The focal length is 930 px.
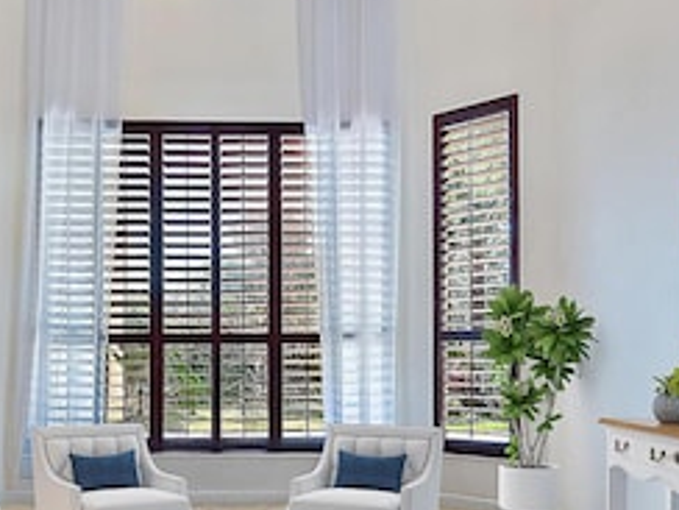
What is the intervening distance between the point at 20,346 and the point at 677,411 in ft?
16.3

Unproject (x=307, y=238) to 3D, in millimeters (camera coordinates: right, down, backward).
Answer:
(-296, -125, -8053)

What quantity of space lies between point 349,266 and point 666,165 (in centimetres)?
286

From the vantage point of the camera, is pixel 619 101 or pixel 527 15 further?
pixel 527 15

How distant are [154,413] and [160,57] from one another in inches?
119

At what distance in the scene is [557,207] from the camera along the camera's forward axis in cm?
721

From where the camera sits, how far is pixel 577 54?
7001 millimetres

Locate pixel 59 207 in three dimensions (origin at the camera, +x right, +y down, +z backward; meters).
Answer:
(-2.33, -0.39, -7.61)

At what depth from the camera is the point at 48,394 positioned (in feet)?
24.3

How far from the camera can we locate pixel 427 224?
8.08 meters

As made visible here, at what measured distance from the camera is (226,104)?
807cm

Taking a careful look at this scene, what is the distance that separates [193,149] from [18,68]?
5.23 feet

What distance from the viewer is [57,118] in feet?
25.1

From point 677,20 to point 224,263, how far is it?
153 inches

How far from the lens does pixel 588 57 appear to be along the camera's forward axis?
6832mm

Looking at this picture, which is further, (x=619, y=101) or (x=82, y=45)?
(x=82, y=45)

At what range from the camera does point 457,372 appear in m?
7.83

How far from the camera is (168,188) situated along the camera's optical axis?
7.96m

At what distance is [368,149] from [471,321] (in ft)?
5.54

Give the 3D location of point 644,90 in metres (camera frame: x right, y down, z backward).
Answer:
(1.81, -0.96, -6.10)
